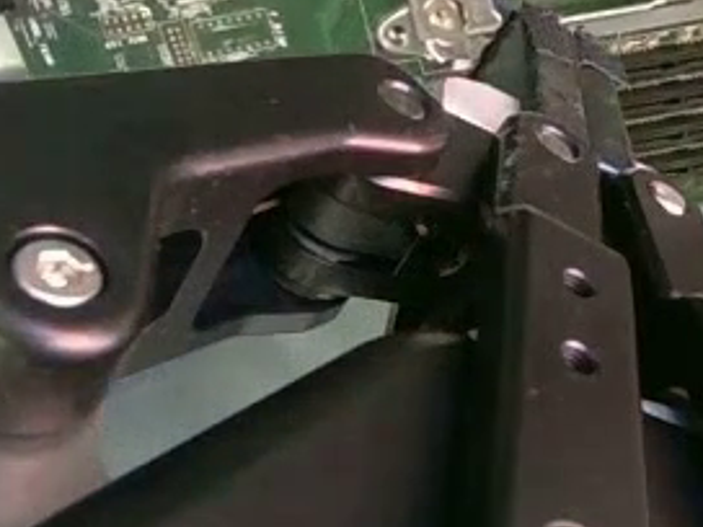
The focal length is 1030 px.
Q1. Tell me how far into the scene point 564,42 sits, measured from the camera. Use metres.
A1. The depth is 0.15 metres.

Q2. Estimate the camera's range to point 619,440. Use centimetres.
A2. Depth: 8 centimetres.

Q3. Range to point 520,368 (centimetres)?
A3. 8 centimetres, roughly.

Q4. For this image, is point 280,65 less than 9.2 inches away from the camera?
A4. Yes

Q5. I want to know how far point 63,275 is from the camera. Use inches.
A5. Roughly 3 inches.

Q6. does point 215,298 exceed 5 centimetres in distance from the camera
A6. Yes

